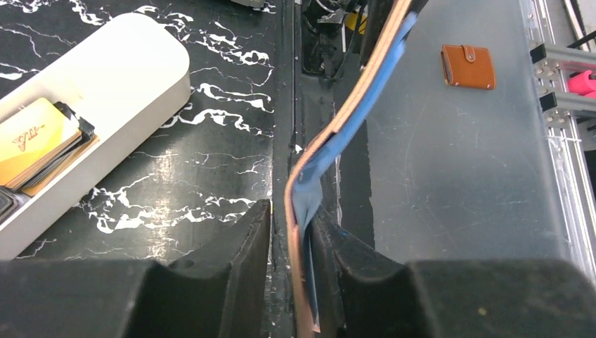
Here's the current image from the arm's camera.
How much distance separates the camera from the yellow-orange card @ (38, 130)?
31.7 cm
If the gripper were to line up with the yellow-orange card @ (38, 130), would it shift left or right?
left
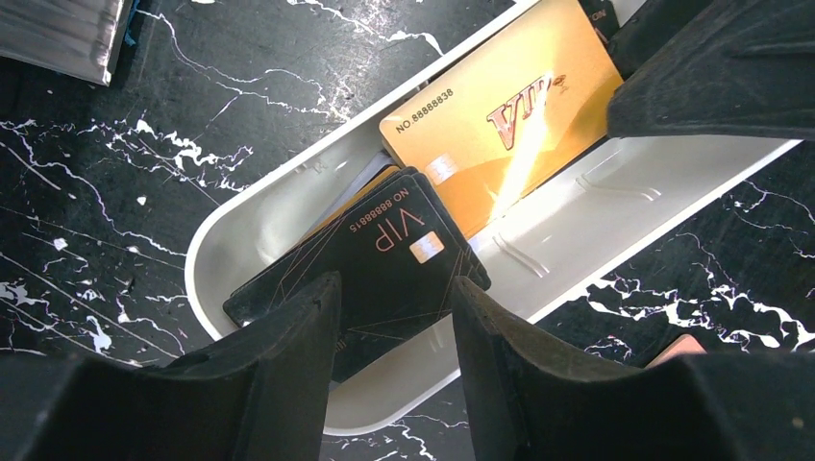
How much distance separates the camera from the thin credit card @ (388, 245)?
15.3 cm
